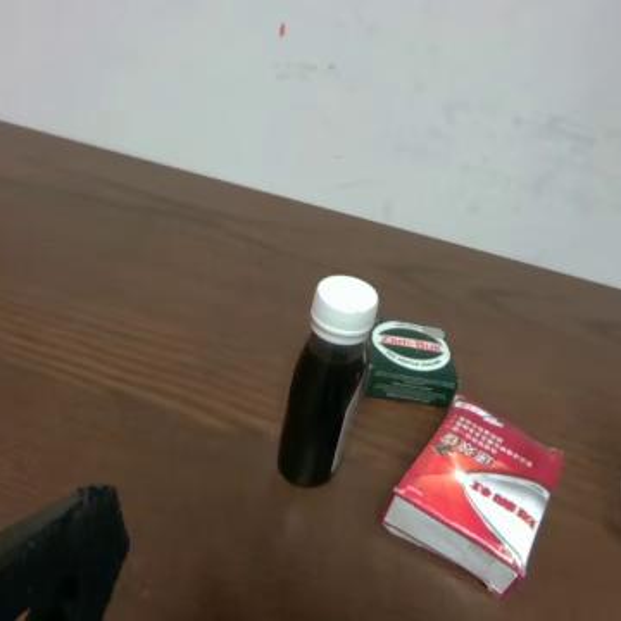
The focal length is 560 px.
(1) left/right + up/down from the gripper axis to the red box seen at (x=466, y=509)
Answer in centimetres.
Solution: 4.3 to the right; 13.1 down
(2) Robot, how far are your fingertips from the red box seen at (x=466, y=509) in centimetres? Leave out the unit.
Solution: 18.8
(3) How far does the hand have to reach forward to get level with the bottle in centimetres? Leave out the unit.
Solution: 15.3
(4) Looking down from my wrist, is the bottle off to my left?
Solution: Yes
